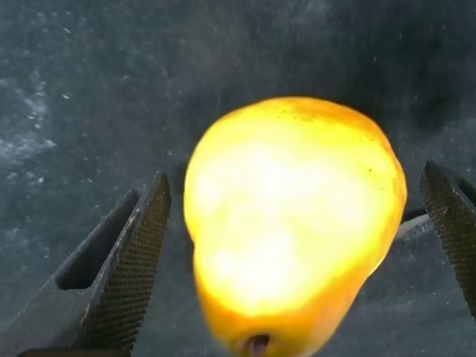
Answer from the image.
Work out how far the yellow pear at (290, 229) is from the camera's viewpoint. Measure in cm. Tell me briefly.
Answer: The distance from the camera to the yellow pear at (290, 229) is 7.3 centimetres.
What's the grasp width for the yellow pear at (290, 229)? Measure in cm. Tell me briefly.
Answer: The yellow pear at (290, 229) is approximately 5.6 centimetres in width.
